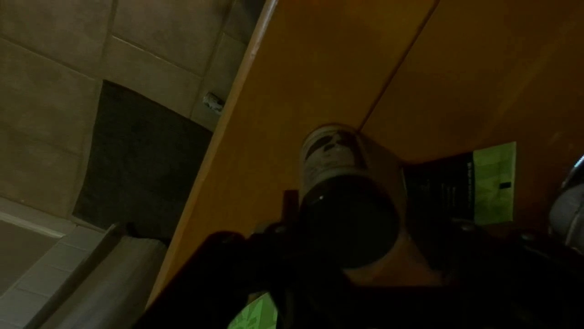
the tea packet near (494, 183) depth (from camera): 0.242 meters
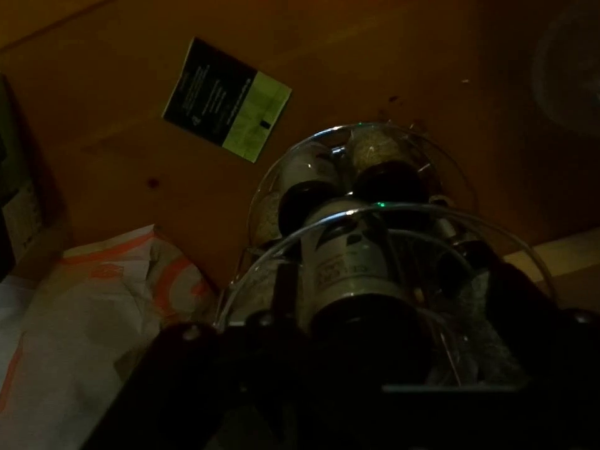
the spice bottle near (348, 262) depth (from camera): 0.179 meters
